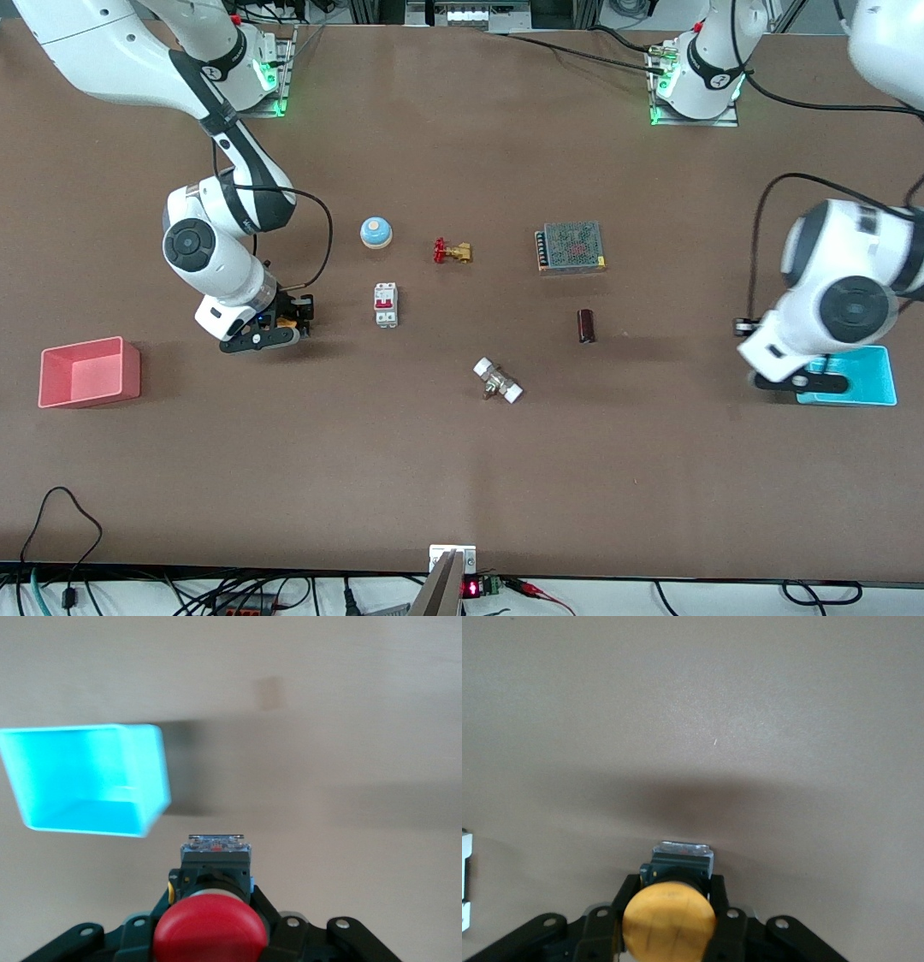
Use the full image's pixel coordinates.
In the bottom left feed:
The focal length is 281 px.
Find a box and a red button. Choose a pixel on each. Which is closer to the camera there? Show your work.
Box: pixel (87, 778), depth ≈ 35.4 cm
Red button: pixel (210, 929), depth ≈ 9.0 cm
Compare the depths: 9.0 < 35.4
Answer: red button
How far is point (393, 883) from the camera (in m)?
0.304
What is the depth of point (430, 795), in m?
0.266
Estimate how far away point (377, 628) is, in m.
0.233
